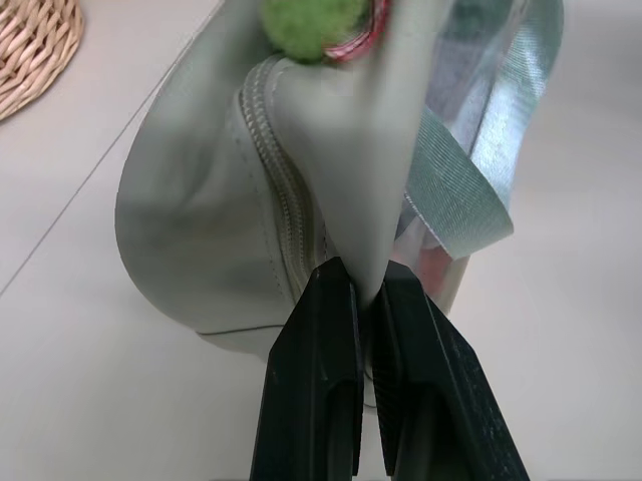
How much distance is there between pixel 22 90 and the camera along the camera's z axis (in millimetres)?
295

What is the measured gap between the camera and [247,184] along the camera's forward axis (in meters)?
0.09

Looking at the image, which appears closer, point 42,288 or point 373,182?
point 373,182

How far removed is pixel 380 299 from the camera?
0.07 meters

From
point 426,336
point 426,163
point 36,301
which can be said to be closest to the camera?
point 426,336

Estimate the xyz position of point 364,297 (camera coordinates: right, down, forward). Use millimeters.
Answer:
(8, 11, 78)

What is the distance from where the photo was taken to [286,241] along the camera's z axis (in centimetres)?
9.9

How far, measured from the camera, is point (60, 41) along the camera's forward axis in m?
0.31

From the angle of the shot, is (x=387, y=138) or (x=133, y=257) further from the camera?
(x=133, y=257)

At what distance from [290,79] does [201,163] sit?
1.13 inches

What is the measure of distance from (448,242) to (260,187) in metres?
0.05

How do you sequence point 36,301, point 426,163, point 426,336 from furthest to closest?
point 36,301 > point 426,163 > point 426,336

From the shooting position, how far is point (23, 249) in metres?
0.26

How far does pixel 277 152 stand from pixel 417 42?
0.111 ft

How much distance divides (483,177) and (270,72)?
56mm

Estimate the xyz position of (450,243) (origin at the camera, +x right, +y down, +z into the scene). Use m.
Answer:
(0.033, 0.000, 0.102)

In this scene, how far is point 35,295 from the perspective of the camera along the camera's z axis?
0.24 m

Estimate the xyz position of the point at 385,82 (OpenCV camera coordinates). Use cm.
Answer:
(1.1, -2.9, 7.1)

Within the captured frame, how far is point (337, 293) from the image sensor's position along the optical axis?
2.82 inches

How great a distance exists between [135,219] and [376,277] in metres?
0.06

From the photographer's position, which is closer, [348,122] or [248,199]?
[348,122]

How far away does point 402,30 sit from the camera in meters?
0.07

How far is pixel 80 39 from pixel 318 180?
0.38m
